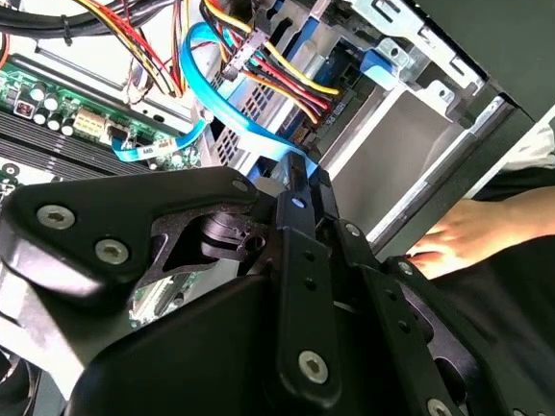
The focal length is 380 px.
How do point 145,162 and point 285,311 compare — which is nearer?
point 285,311

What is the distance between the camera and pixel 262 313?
0.264 feet

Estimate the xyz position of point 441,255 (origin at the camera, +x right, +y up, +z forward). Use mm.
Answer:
(195, -56, 455)

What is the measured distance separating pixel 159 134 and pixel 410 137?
18.8 centimetres

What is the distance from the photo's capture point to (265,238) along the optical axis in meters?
0.116

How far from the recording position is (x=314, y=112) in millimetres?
165

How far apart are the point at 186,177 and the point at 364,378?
0.214 ft

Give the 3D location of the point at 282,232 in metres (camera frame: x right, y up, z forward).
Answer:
(0.001, -0.007, 0.100)

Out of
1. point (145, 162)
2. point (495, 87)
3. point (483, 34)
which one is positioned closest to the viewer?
point (483, 34)

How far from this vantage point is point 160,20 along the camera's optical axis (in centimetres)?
25.1

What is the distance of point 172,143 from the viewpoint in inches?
10.08

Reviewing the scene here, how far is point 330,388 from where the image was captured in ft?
0.206

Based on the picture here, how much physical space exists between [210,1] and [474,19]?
0.099m

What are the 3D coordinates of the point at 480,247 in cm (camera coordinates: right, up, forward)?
(24.7, -4.8, 46.3)

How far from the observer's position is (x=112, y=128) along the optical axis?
27.6 cm

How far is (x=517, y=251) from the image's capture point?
636mm

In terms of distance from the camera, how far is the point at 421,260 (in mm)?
454

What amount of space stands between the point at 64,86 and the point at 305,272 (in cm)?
25.5

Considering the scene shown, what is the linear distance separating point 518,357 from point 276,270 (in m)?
0.641

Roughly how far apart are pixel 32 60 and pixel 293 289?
10.51 inches

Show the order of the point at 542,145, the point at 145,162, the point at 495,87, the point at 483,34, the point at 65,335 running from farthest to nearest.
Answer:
1. the point at 542,145
2. the point at 145,162
3. the point at 495,87
4. the point at 483,34
5. the point at 65,335

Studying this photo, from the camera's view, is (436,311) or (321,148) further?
(321,148)

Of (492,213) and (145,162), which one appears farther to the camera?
(492,213)
